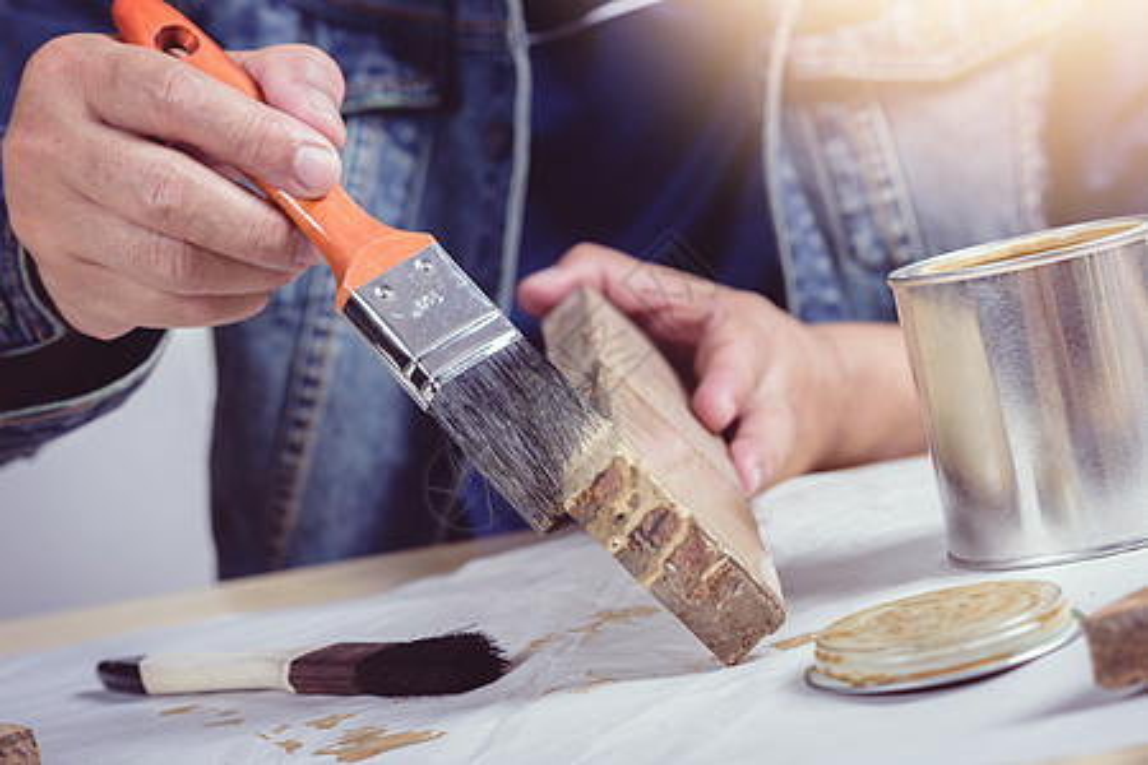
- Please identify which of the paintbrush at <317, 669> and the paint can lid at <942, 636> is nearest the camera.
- the paint can lid
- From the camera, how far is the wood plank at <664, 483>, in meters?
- around 0.680 m
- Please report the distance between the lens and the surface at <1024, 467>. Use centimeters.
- around 71.5 cm
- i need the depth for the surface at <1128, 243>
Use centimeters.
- around 70.6 cm
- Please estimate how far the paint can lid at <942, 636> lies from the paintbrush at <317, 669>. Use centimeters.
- around 25.9 cm
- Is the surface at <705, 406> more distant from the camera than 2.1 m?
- no
